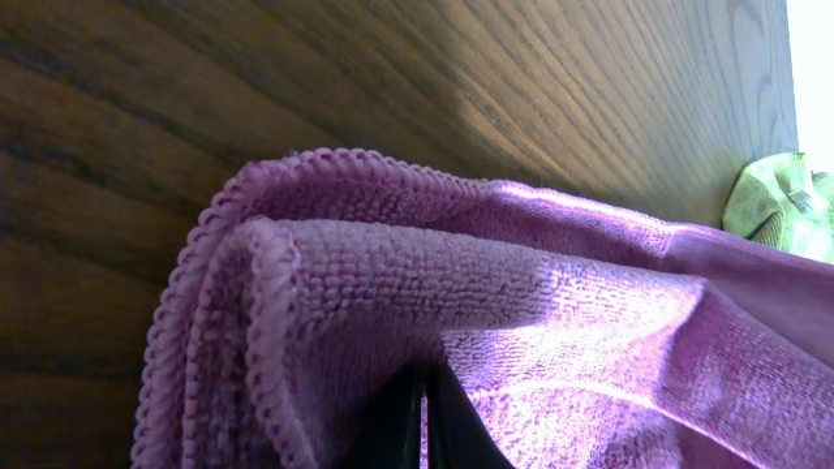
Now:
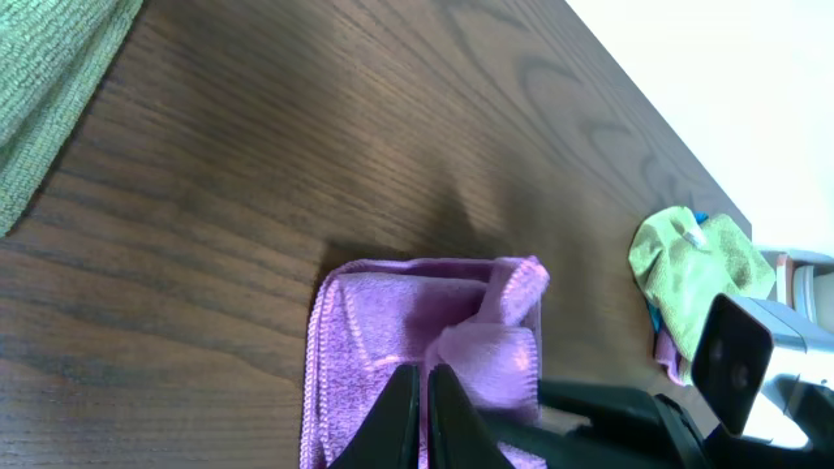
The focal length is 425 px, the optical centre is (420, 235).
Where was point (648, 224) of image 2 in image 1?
[751, 174]
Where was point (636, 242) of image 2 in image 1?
[737, 196]
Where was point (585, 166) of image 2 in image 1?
[718, 62]
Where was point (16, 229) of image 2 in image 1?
out of view
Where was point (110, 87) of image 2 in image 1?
out of view
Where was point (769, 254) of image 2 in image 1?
hidden
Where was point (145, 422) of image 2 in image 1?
out of view
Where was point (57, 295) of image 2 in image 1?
out of view
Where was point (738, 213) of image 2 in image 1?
hidden
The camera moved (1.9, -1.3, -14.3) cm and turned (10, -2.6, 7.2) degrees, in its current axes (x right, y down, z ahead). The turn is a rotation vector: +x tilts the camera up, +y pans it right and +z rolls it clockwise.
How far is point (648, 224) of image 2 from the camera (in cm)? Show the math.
Same point in image 1: (751, 174)
Lens distortion: small
Without the rotation = (751, 174) rotated by (-10, 2.6, -7.2) degrees = (771, 205)
Disparity in x = 771 − 648 = 123 px
Pixels from centre = 771 − 420 = 351 px
Depth = (focal length × move right − pixels from centre × move ahead) / disparity = (425 × 1.9 − 351 × (-14.3)) / 123 = (807.5 − (-5019.3)) / 123 = 5826.8 / 123 = 47.4 cm
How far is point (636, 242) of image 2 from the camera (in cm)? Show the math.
Same point in image 1: (737, 196)
Lens distortion: small
Without the rotation = (737, 196) rotated by (-10, 2.6, -7.2) degrees = (762, 228)
Disparity in x = 762 − 636 = 126 px
Pixels from centre = 762 − 420 = 342 px
Depth = (focal length × move right − pixels from centre × move ahead) / disparity = (425 × 1.9 − 342 × (-14.3)) / 126 = (807.5 − (-4890.6)) / 126 = 5698.1 / 126 = 45.2 cm
